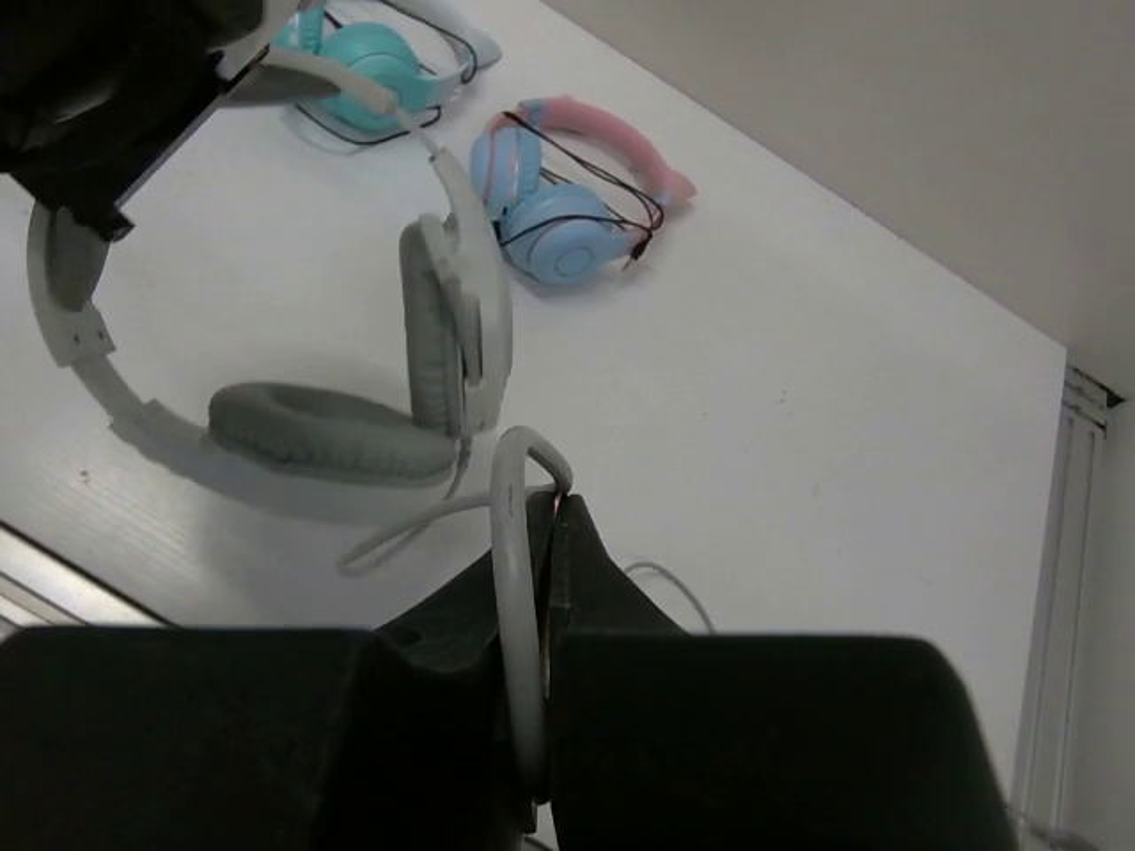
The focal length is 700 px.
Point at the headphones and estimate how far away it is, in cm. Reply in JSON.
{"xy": [557, 231], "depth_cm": 54.3}
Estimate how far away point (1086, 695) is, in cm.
61.9
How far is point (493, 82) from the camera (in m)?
0.686
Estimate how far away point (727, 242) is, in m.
0.693
